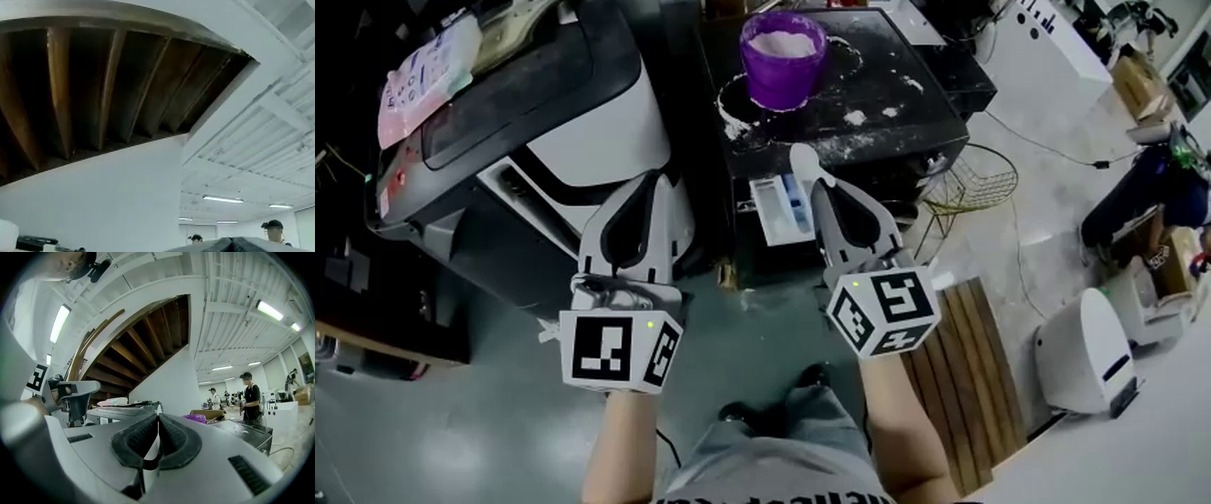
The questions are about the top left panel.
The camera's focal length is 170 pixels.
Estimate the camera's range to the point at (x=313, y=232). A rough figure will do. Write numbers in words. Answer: Three hundred twenty-seven centimetres.
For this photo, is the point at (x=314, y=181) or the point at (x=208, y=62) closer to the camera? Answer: The point at (x=208, y=62).
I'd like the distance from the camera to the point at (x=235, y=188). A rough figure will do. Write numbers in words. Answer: Three hundred seventy-eight centimetres.
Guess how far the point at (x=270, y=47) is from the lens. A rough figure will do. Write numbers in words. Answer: One hundred centimetres.
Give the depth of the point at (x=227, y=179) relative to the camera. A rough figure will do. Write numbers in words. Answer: Three hundred thirty-eight centimetres.
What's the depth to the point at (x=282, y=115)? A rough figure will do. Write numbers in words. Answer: One hundred fifty centimetres.
